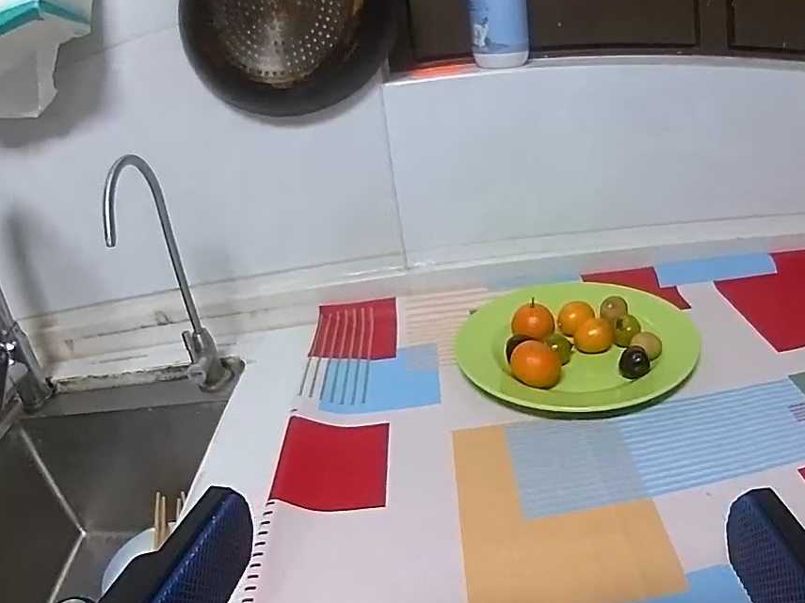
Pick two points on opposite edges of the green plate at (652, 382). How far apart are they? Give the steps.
True size: about 22.0 cm
Edges: (452, 349), (700, 349)
Apparent size = 700 - 452 = 248 px
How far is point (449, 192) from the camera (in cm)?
59.3
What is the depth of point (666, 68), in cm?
54.6
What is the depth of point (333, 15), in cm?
45.3
